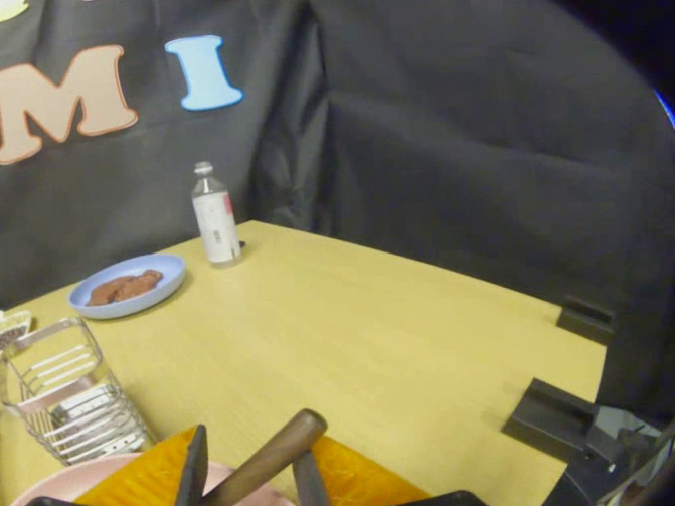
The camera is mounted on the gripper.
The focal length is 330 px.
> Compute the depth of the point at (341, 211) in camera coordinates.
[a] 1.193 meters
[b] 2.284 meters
[a] 1.193 meters
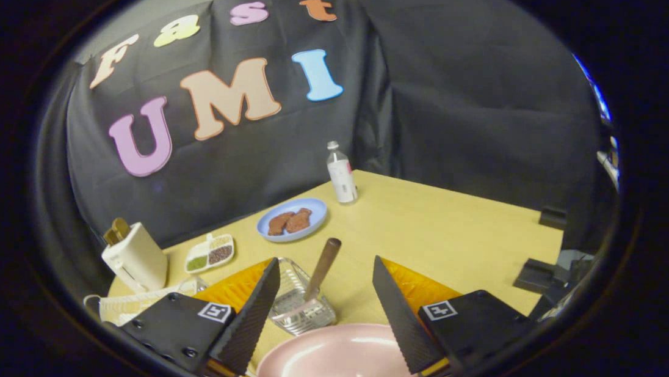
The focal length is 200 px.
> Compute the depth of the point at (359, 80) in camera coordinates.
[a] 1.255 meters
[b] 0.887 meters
[b] 0.887 meters
